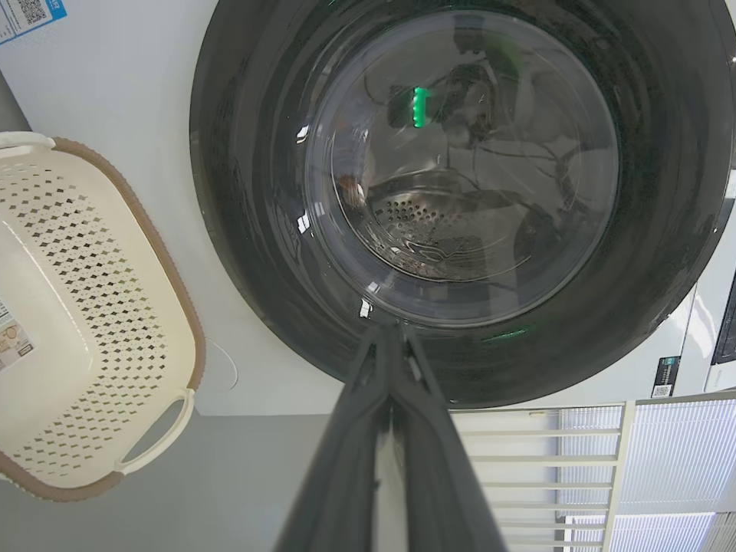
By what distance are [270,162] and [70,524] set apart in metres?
0.442

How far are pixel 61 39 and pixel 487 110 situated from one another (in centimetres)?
39.4

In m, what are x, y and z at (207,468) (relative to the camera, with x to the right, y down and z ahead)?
(-0.256, 0.308, 0.616)

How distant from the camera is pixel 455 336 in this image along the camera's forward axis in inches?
15.16

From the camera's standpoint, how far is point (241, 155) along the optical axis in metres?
0.327

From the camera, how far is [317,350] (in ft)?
1.326

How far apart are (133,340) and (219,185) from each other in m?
0.236

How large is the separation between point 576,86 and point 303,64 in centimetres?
21.9

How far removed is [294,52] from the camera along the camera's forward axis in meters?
0.285

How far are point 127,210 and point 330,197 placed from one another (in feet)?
0.668

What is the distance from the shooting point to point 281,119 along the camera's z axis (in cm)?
31.8

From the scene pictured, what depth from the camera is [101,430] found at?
383 mm

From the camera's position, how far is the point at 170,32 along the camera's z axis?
31.6cm

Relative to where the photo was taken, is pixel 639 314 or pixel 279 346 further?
pixel 279 346

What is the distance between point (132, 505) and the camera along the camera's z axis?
0.484 meters

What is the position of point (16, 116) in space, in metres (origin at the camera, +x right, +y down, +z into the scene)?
(-0.370, -0.167, 0.397)

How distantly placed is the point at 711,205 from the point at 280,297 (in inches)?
14.96

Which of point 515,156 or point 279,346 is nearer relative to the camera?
point 515,156

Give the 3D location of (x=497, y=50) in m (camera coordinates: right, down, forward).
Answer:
(0.104, -0.182, 0.286)

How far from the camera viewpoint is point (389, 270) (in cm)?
40.8
